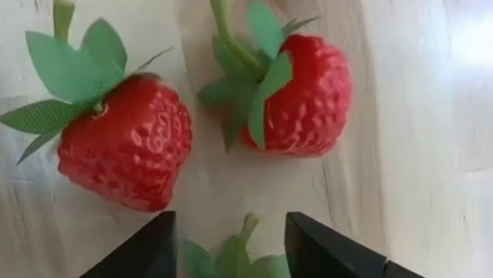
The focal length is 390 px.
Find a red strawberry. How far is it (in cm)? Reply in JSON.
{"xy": [125, 144], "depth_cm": 8.3}
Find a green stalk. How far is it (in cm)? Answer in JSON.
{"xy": [251, 62], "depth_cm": 9.4}
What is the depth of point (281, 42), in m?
0.09
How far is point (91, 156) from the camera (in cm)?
8.5
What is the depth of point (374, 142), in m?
0.12
